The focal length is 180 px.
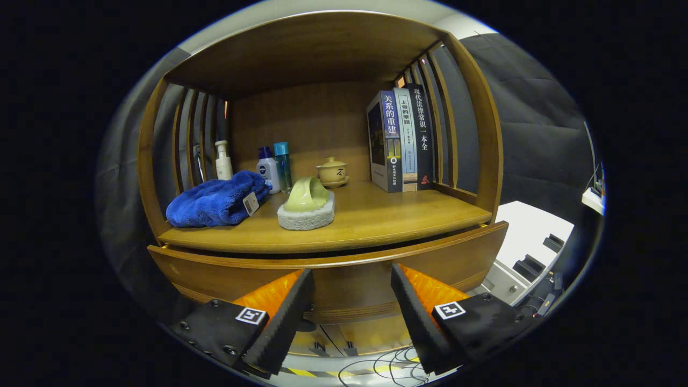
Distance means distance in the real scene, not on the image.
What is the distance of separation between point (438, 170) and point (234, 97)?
67.5cm

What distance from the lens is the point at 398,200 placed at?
1.014 ft

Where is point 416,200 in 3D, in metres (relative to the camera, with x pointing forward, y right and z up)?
(0.299, 0.120, 0.001)

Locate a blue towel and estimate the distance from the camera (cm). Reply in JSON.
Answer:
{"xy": [215, 201], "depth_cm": 20.9}

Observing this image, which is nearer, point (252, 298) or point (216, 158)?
point (252, 298)

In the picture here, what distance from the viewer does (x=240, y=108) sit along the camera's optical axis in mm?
436

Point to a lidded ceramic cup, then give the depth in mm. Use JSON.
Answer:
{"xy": [333, 172], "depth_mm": 444}

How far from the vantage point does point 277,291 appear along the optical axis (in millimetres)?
100

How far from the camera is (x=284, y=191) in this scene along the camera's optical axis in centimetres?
46.0

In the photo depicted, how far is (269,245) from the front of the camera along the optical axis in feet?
0.598

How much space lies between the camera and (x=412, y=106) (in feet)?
1.000

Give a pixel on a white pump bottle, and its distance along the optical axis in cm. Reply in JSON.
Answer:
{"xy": [222, 159], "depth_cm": 38.5}

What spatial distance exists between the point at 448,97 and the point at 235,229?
0.457 m

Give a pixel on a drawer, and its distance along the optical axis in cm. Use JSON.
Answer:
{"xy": [344, 271], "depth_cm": 13.3}

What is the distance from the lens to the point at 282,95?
17.51 inches

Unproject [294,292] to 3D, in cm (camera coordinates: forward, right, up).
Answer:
(9.9, -3.6, -7.0)

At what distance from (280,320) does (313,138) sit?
1.741 feet

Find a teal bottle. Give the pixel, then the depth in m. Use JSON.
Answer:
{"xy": [282, 164], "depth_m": 0.432}

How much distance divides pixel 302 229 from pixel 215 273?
129 millimetres

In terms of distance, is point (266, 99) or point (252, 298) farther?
point (266, 99)

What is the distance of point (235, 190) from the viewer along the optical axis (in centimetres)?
25.9

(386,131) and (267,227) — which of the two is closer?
(267,227)
